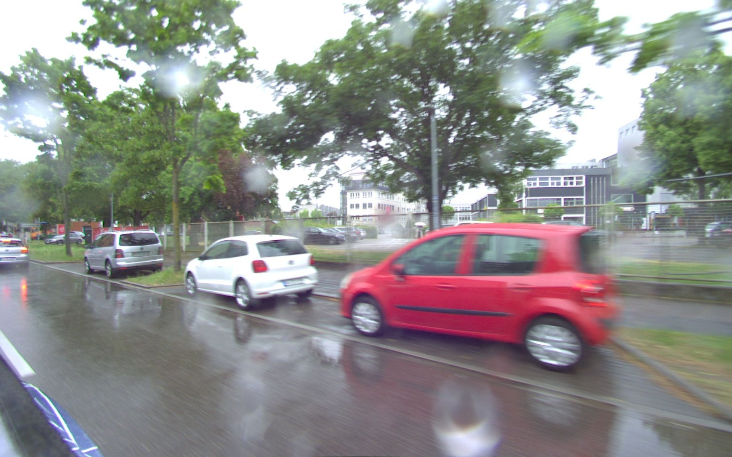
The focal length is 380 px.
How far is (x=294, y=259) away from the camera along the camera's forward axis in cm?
778

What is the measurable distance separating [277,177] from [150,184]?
307 inches

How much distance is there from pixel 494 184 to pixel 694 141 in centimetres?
1608

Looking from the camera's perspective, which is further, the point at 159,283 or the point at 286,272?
the point at 159,283

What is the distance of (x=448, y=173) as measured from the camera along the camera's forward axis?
1362cm

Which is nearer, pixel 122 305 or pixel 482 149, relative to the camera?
pixel 122 305

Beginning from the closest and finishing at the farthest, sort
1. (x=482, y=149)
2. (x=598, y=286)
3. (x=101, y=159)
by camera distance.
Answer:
(x=598, y=286) → (x=482, y=149) → (x=101, y=159)

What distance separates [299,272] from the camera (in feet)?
25.7

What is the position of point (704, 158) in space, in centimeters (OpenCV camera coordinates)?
(2135, -411, 2357)

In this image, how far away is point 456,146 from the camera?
12.7 m

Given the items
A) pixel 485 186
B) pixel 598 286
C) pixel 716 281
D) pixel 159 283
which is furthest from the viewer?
pixel 485 186

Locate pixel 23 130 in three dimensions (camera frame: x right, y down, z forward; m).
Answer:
(-16.72, -4.67, 18.88)

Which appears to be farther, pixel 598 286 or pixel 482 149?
pixel 482 149

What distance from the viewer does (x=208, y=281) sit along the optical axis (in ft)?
27.8

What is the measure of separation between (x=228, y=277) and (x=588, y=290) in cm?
643

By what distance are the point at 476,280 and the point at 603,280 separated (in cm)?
128

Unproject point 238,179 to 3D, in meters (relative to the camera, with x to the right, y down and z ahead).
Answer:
(-6.79, -2.58, 21.25)

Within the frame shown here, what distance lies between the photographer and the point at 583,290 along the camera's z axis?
12.8 feet

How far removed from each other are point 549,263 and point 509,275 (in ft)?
1.42

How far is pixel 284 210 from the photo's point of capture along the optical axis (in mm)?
24454

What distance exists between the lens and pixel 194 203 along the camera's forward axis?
21.2 meters

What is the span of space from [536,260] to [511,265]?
0.87 ft

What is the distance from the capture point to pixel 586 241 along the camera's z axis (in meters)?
4.04
